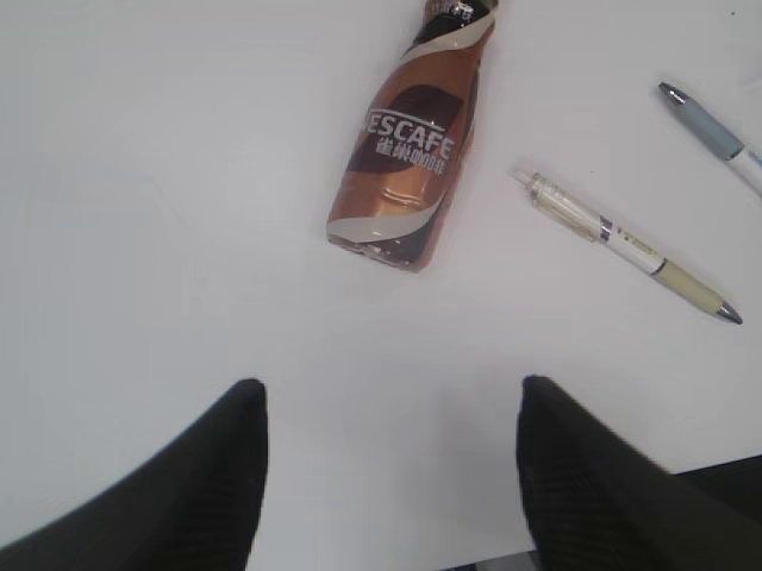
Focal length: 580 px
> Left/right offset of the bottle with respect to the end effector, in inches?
0.3 in to the right
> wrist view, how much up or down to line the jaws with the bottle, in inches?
0.5 in up
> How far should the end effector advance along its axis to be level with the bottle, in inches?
About 7.1 in
